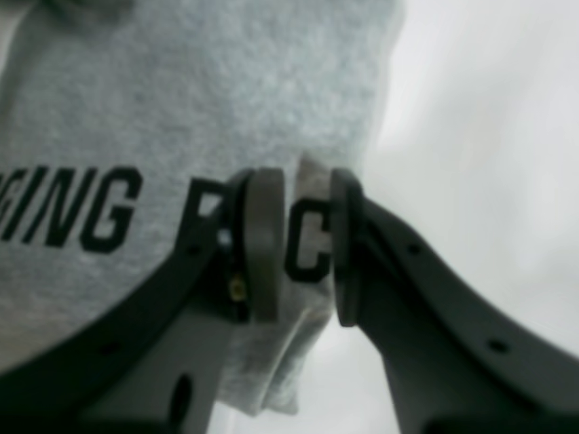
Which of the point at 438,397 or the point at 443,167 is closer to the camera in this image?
the point at 438,397

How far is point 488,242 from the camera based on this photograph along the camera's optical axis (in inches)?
5.98

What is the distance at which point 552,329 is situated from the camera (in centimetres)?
14.0

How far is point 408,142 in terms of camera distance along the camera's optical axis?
0.553ft

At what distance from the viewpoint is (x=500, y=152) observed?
16.0 centimetres

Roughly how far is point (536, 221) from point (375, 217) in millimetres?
101

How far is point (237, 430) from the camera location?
152mm

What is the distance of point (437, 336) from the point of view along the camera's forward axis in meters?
0.06

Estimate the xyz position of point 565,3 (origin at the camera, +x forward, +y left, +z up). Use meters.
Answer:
(0.172, -0.133, 0.103)

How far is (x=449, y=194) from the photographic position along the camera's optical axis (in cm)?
16.0

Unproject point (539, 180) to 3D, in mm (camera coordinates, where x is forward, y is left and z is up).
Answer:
(154, -107, 16)

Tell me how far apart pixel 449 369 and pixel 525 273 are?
11.1cm

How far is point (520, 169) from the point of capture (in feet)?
0.52

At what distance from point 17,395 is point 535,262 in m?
0.17

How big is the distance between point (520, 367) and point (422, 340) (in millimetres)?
18

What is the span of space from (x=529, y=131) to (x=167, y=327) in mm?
169

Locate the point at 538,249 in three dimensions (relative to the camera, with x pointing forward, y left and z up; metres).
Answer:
(0.148, -0.102, -0.013)

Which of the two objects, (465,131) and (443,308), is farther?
(465,131)

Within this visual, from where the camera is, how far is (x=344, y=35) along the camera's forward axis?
6.86 inches

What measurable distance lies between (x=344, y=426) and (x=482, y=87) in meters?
0.16

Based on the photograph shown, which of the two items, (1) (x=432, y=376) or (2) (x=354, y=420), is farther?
(2) (x=354, y=420)
